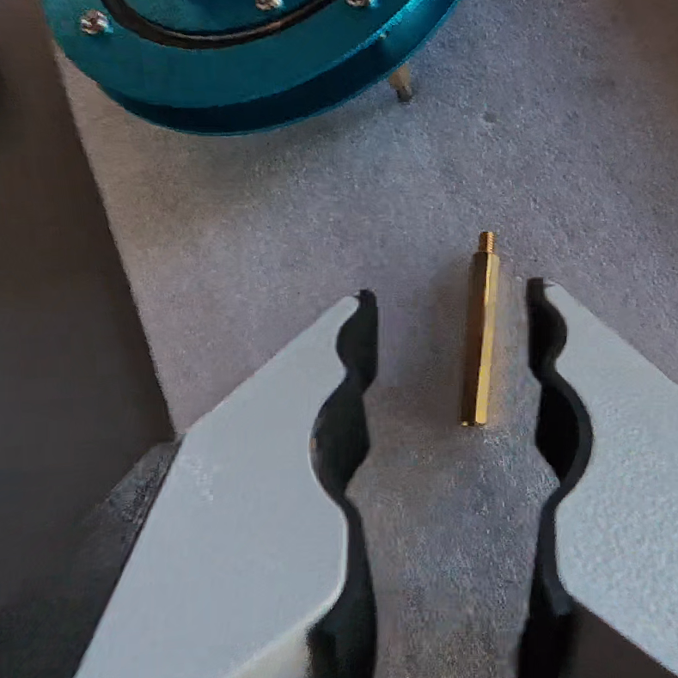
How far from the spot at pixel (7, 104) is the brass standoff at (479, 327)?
7.2 in
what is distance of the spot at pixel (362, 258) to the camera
7.0 in
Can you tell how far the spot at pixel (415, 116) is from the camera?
7.3 in
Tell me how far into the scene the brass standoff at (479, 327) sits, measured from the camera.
6.0 in
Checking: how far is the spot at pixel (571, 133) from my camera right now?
6.5 in
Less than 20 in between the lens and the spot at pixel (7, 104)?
yep
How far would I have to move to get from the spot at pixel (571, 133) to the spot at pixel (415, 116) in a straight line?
1.7 in
